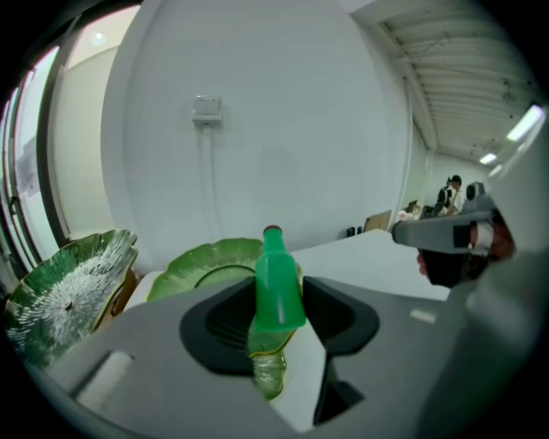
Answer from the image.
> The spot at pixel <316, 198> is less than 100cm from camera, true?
yes
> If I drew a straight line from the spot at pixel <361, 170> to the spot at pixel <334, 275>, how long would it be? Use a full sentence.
The direct distance between the spot at pixel <361, 170> and the spot at pixel <334, 275> works out to 69.0cm.
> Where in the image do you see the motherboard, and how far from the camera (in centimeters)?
I'd need a view that shows the motherboard, and this one doesn't.
